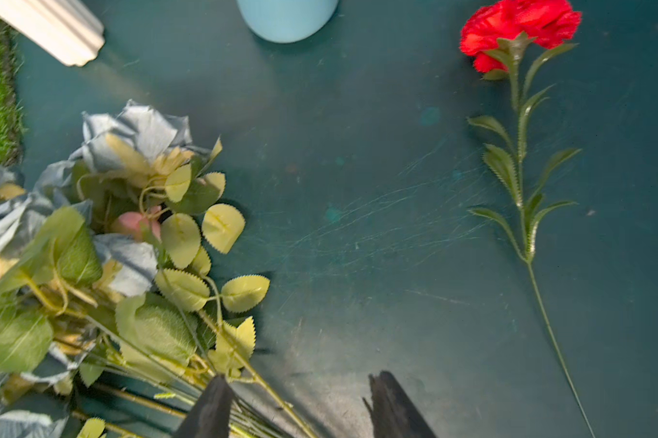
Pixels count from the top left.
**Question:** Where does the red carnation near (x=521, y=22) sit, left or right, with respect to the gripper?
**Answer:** Right.

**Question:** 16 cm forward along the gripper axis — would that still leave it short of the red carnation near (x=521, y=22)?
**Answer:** Yes.

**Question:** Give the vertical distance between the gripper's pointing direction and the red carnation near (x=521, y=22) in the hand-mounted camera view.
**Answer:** 9.8 cm up.

